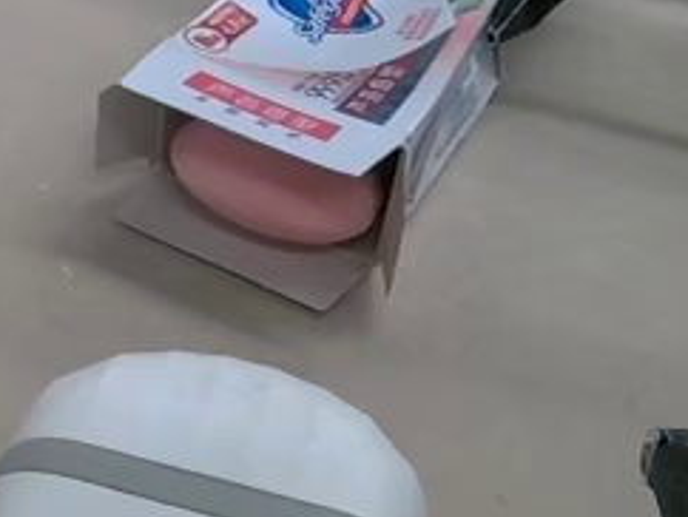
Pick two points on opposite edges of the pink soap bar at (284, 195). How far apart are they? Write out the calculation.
True span ≈ 4.4 cm
Opposite edges: (172, 159), (370, 223)
Apparent span = √((370 − 172)² + (223 − 159)²) = 208 px
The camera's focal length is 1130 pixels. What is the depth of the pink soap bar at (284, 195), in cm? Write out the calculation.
Distance from the camera = focal length × true span / apparent span = 1130 × 4.4 / 208 = 23.9 cm
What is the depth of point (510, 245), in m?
0.26
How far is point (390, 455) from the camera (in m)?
0.17
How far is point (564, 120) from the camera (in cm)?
30.6
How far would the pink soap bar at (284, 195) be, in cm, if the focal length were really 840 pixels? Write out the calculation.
Distance from the camera = focal length × true span / apparent span = 840 × 4.4 / 208 = 17.8 cm
